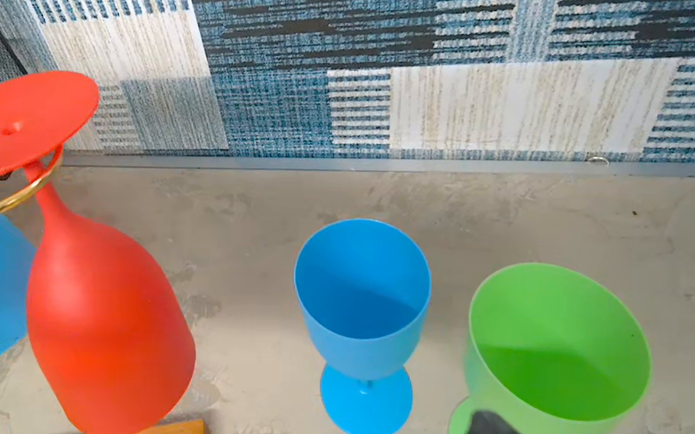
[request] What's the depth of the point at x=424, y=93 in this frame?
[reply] Depth: 58.0 centimeters.
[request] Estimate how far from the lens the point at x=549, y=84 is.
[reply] 56.4 centimeters or so.
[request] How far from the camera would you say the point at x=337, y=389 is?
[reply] Roughly 45.1 centimeters.
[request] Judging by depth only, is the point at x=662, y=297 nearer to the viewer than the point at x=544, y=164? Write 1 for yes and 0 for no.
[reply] 1
